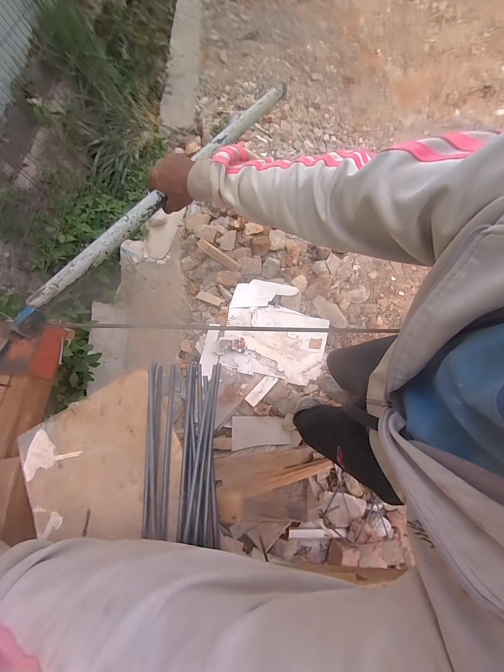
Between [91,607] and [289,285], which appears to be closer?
[91,607]

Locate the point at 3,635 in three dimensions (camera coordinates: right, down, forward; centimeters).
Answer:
(-20.8, 25.0, 21.4)

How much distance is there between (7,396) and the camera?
38.6 cm

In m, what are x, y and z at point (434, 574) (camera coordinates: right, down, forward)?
(0.123, 0.160, 0.175)

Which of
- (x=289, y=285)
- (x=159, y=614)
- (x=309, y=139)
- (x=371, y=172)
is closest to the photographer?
(x=159, y=614)

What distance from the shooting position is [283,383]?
134.3 cm

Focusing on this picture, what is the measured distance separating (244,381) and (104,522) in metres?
1.035

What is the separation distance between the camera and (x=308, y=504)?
1.035 m

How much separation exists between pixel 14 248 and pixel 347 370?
1938mm

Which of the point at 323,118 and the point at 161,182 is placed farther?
the point at 323,118

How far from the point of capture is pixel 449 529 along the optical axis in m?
0.158

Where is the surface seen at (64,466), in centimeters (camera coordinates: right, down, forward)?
(-25.5, 17.5, 34.2)

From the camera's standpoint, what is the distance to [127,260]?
1.679m

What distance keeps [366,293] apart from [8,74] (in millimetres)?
2722

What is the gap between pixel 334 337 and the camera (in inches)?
55.26

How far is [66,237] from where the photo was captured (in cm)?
172.1

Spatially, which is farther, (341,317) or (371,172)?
(341,317)

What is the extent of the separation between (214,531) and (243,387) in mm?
1041

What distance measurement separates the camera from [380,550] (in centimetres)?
106.5

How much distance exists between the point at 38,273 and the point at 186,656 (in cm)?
211.0

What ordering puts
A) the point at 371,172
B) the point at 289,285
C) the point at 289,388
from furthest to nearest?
1. the point at 289,285
2. the point at 289,388
3. the point at 371,172

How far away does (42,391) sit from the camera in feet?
1.368

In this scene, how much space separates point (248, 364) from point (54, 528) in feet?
3.544
